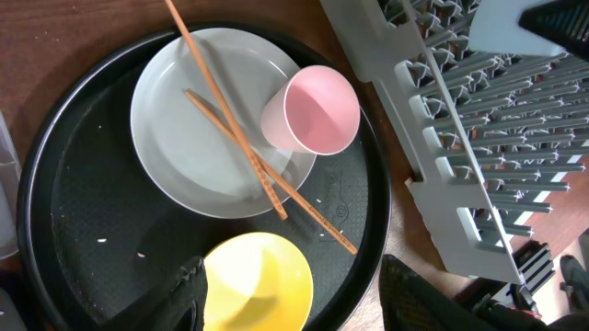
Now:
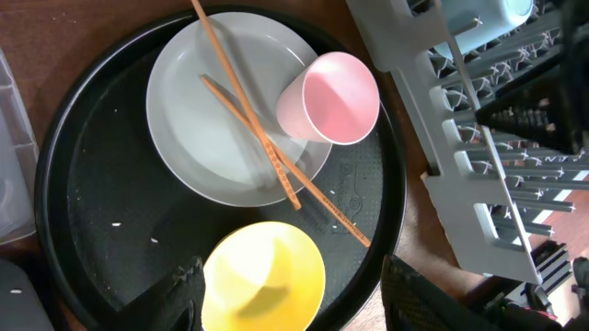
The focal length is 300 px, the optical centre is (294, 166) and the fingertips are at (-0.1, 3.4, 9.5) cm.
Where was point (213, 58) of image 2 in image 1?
[197, 73]
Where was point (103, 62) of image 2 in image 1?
[86, 80]
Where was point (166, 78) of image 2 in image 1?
[150, 93]
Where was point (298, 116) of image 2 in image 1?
[282, 127]
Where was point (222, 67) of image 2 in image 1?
[205, 81]
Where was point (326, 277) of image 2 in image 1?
[314, 285]
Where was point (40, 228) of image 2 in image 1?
[22, 247]
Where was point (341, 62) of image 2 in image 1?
[322, 74]
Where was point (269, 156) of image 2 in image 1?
[254, 168]
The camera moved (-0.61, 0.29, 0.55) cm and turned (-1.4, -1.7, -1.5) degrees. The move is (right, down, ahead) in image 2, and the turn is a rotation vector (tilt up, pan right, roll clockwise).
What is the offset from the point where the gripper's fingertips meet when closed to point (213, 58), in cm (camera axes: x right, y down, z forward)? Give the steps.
Same point in image 1: (197, 73)
Lens distortion: small
Corrected for the turn = (197, 73) rotated by (1.4, 1.7, 1.5) degrees = (209, 63)
Disparity in y = 63 - 58 = 5 px, too small to triangulate
Depth ≈ 28.9 cm
Right of the camera = (x - centre x) × depth / focal length = (213 - 294) × 28.9 / 300 = -7.8 cm
Down from the camera = (y - centre y) × depth / focal length = (58 - 166) × 28.9 / 300 = -10.4 cm
From the fingertips = (right, down, depth) - fingertips = (-7.8, -10.4, 28.9) - (-0.1, 3.4, 9.5) = (-7.7, -13.8, 19.4) cm
Between the fingers? no
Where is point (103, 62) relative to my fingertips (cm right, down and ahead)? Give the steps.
Same point in image 1: (86, 80)
Lens distortion: small
Corrected for the turn = (86, 80) rotated by (1.4, 1.7, 1.5) degrees = (100, 69)
Disparity in y = 69 - 62 = 7 px, too small to triangulate
Depth ≈ 24.4 cm
Right of the camera ≈ -15.8 cm
Down from the camera ≈ -8.5 cm
From the fingertips = (right, down, depth) - fingertips = (-15.8, -8.5, 24.4) - (-0.1, 3.4, 9.5) = (-15.7, -11.9, 14.9) cm
Between the fingers? no
